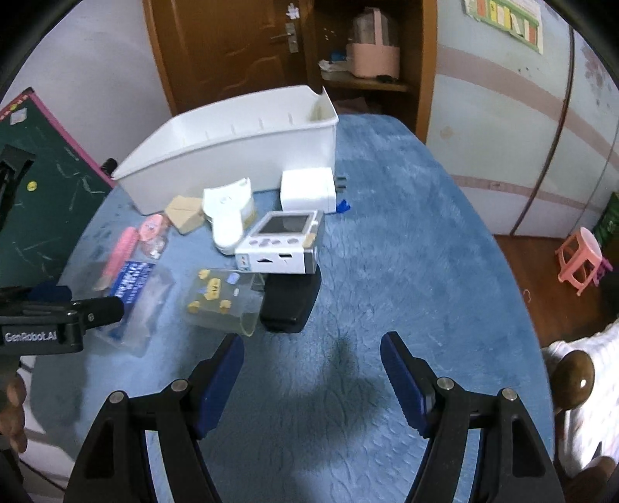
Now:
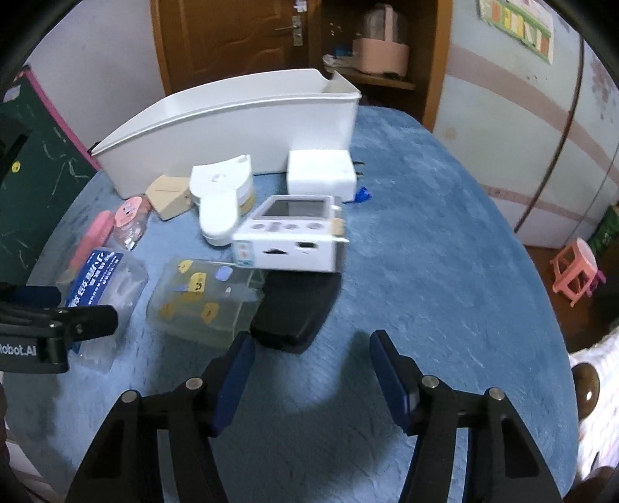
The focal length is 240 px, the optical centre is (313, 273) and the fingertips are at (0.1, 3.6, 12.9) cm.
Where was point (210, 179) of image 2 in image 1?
[219, 201]
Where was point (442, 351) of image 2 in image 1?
[402, 331]
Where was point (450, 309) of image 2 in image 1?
[413, 298]
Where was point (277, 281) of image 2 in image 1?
[274, 280]
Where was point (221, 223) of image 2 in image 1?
[229, 237]
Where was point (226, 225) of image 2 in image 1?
[233, 239]
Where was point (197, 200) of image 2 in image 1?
[210, 218]
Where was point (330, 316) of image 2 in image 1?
[313, 305]
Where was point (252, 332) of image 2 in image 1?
[260, 320]
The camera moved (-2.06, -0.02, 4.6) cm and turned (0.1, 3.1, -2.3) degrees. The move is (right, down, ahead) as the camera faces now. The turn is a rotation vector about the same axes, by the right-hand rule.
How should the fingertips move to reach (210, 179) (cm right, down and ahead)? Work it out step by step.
In image 1: (219, 201)
Lens distortion: too large to triangulate
Estimated depth ≈ 16.6 cm
Right of the camera ≈ -8.1 cm
Down from the camera ≈ -7.4 cm
From the fingertips = (right, down, depth) − fingertips = (-8.1, -7.4, 16.6) − (0.1, 3.6, 12.9) = (-8.2, -11.0, 3.7) cm
If I closed now, would that point be between the fingertips? no
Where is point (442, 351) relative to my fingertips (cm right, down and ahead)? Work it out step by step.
In image 1: (402, 331)
Lens distortion: too large to triangulate
Estimated depth ≈ 12.0 cm
Right of the camera ≈ 7.6 cm
Down from the camera ≈ 4.5 cm
From the fingertips = (right, down, depth) − fingertips = (7.6, 4.5, 12.0) − (0.1, 3.6, 12.9) = (7.5, 0.9, -0.9) cm
If I closed now, would that point be between the fingertips? no
